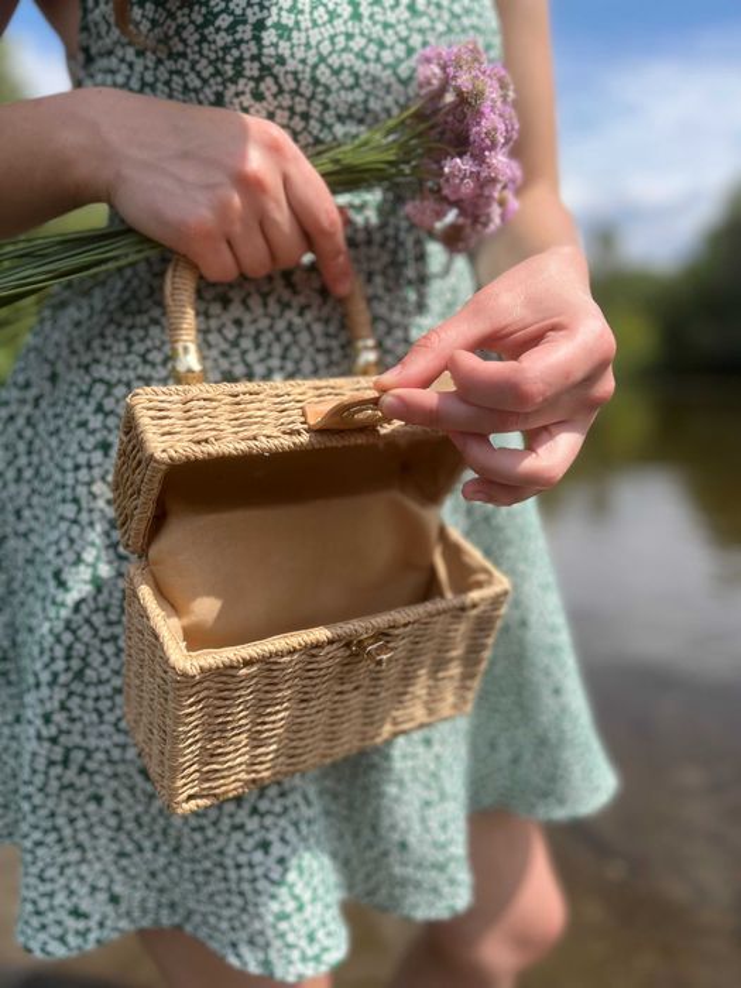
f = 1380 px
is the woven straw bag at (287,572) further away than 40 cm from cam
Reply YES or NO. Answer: YES
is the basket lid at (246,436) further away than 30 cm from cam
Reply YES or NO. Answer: YES
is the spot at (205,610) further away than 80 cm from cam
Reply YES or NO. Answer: NO
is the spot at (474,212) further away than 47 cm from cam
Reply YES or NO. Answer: YES
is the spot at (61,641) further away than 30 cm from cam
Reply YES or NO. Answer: YES
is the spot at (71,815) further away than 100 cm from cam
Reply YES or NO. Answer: NO
